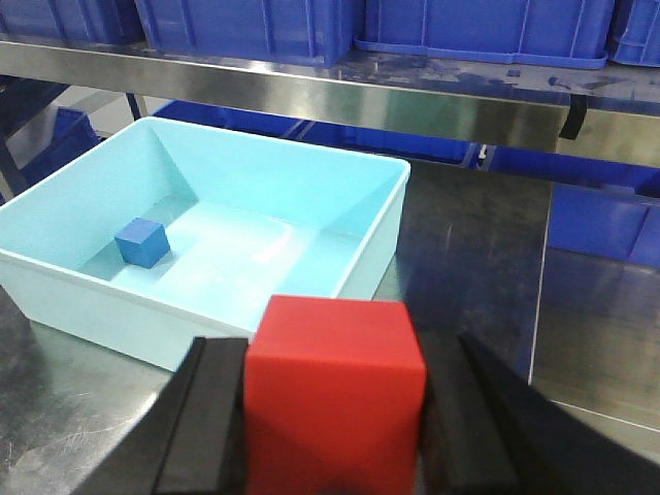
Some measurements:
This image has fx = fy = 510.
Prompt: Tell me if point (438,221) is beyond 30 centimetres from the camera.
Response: yes

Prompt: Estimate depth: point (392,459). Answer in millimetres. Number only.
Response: 100

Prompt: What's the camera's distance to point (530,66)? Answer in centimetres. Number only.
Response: 67.5

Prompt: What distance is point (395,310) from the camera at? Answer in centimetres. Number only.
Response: 11.4

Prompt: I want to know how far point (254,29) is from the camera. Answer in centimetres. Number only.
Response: 68.8

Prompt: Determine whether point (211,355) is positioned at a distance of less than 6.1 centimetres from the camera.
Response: no

